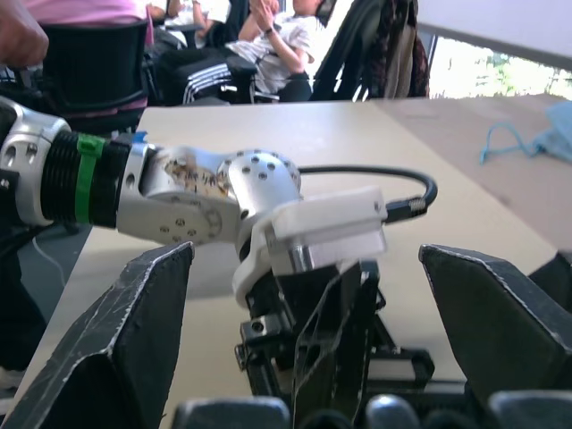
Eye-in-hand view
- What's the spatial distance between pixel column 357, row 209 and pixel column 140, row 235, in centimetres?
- Estimated: 14.2 centimetres.
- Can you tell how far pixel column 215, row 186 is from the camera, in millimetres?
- The depth is 206 millimetres.
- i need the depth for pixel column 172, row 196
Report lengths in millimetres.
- Approximately 197 millimetres.
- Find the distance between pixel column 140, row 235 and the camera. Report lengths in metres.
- Estimated at 0.213 metres.
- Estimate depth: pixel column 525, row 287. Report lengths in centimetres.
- Depth: 6.9 centimetres.
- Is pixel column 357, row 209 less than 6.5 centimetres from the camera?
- no
